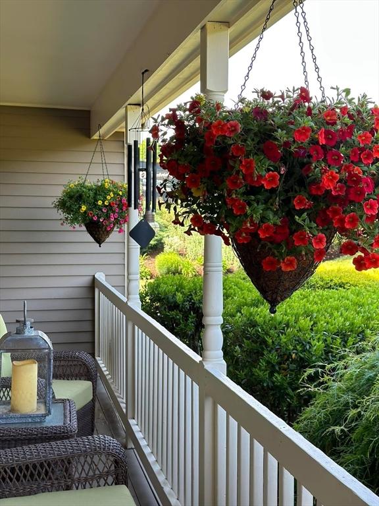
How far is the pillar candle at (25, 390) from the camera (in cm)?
270.5
